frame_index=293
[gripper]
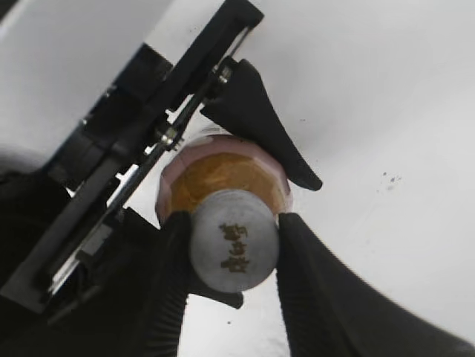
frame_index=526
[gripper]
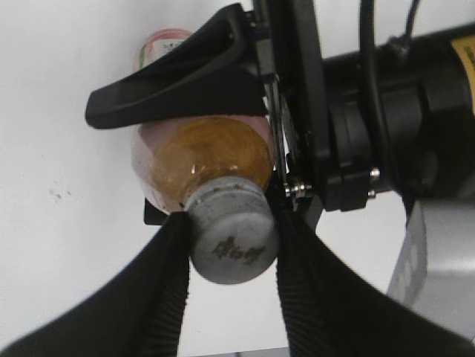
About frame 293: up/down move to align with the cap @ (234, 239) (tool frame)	9 millimeters up.
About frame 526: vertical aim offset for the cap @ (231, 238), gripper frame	11 millimeters up.
